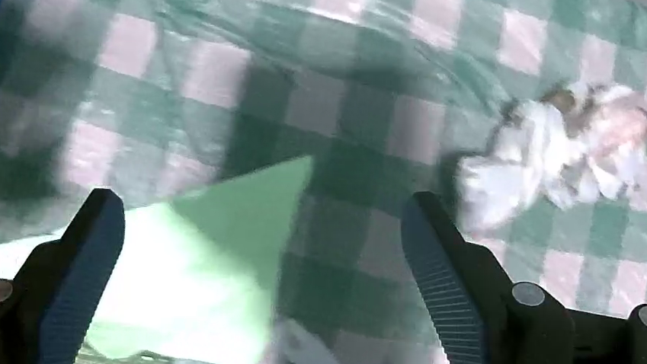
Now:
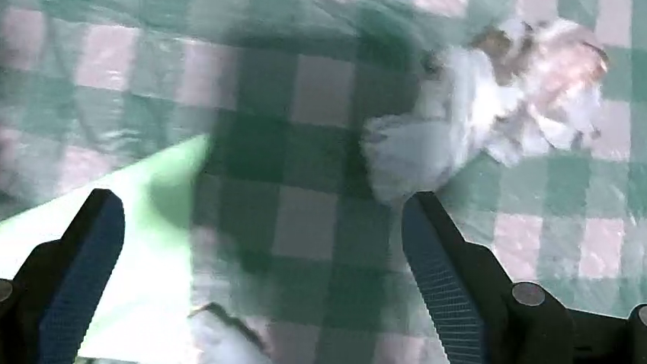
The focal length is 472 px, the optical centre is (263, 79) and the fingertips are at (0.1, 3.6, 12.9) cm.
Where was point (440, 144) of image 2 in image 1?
[516, 184]
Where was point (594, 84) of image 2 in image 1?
[641, 144]
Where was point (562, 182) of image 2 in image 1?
[603, 227]
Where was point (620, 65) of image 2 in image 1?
out of view
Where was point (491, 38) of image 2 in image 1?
[559, 96]
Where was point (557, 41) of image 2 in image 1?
[615, 104]
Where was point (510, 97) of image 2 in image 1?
[575, 149]
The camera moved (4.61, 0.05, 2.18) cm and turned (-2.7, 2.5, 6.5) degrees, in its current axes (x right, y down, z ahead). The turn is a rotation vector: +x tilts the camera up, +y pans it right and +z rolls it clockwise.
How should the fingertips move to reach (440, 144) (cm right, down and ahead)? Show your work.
In image 1: (516, 184)
Lens distortion: too large to triangulate
Estimated depth ≈ 19.7 cm
Right of the camera ≈ 7.8 cm
Down from the camera ≈ 2.9 cm
From the fingertips = (right, down, depth) − fingertips = (7.8, 2.9, 19.7) − (0.1, 3.6, 12.9) = (7.7, -0.7, 6.8) cm
Between the fingers? no
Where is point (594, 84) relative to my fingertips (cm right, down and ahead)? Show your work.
In image 1: (641, 144)
Lens distortion: too large to triangulate
Estimated depth ≈ 19.8 cm
Right of the camera ≈ 17.0 cm
Down from the camera ≈ 0.3 cm
From the fingertips = (right, down, depth) − fingertips = (17.0, 0.3, 19.8) − (0.1, 3.6, 12.9) = (16.9, -3.3, 6.9) cm
Between the fingers? no
